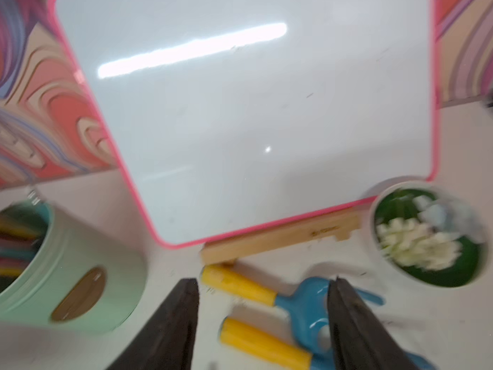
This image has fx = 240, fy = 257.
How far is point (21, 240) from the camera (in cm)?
24.4
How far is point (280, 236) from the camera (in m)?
0.28
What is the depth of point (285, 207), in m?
0.29
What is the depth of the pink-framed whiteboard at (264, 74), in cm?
24.1
